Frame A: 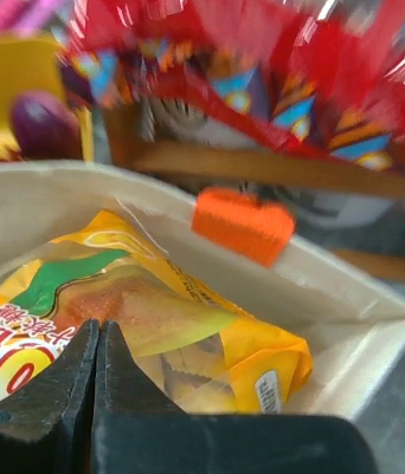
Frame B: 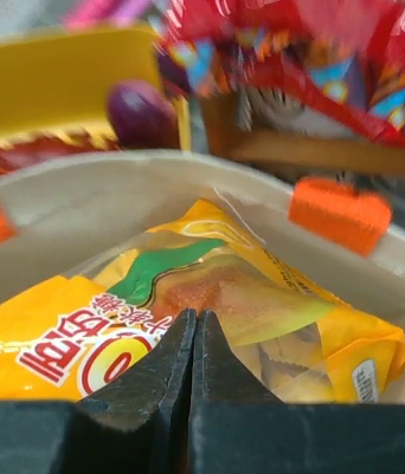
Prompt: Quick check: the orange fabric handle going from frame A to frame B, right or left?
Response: right

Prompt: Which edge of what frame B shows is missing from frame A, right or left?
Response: left

